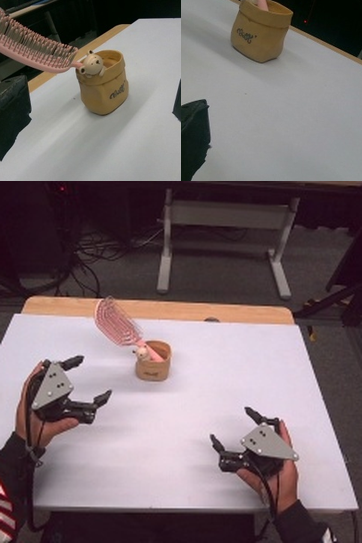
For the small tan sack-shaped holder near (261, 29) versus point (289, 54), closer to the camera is the small tan sack-shaped holder near (261, 29).
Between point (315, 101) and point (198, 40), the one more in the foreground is point (315, 101).
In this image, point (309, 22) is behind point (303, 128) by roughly 164.7 cm.
